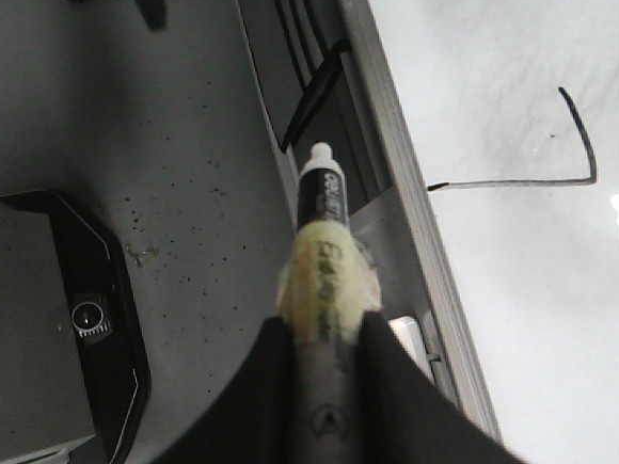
What distance is there between the spot at pixel <429, 173> and the spot at pixel <223, 0> in metres? Round it. Number only.
1.14
Depth estimate for the spot at pixel <104, 186>, please. (in metres) Round it. Number only.
1.13
Is the spot at pixel <612, 65> less than 0.12 m away from where the picture was taken?
No
whether the spot at pixel <439, 145> is farther from the viewer than the spot at pixel <223, 0>
No
Not the pixel distance, the real one: how far is the spot at pixel <104, 186> from the spot at pixel <439, 145> in metres? Round it. Number only.
0.95
So how far is the spot at pixel <612, 65> from the spot at pixel <617, 104> in metres? Round it. Number only.
0.02
